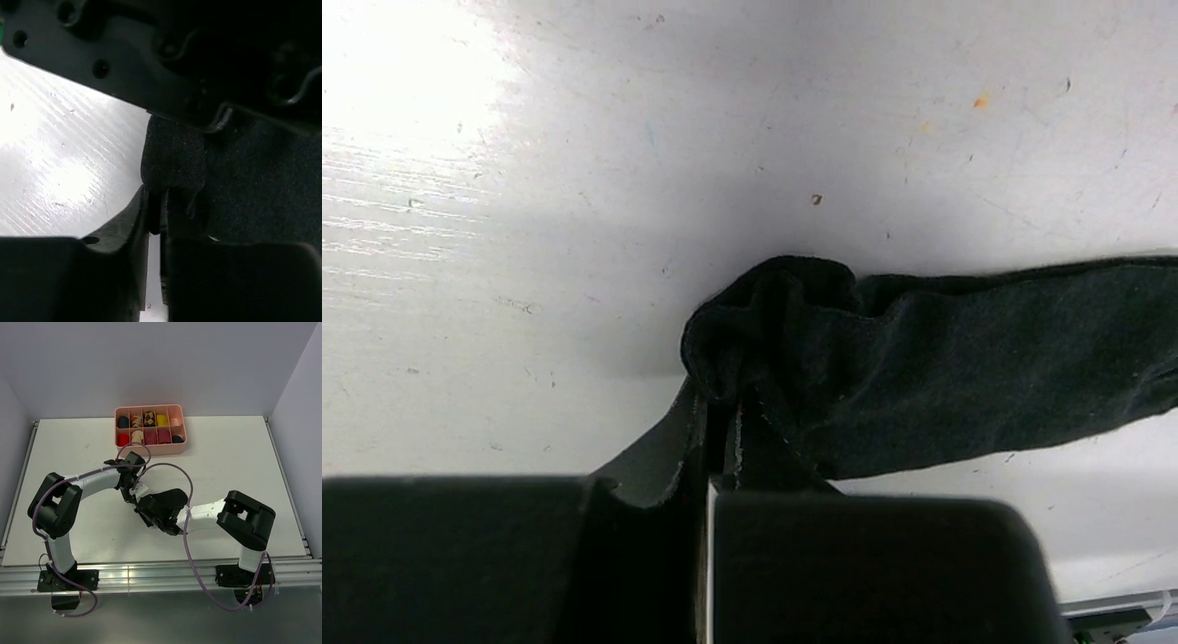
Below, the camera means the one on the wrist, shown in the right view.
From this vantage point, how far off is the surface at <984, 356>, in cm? Approx. 17.7 cm
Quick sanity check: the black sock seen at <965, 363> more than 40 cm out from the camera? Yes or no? No
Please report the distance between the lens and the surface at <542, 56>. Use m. Approx. 0.095 m
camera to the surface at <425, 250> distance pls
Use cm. Approx. 11.5 cm
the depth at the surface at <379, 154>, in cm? Approx. 10.0 cm
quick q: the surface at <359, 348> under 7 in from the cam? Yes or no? Yes
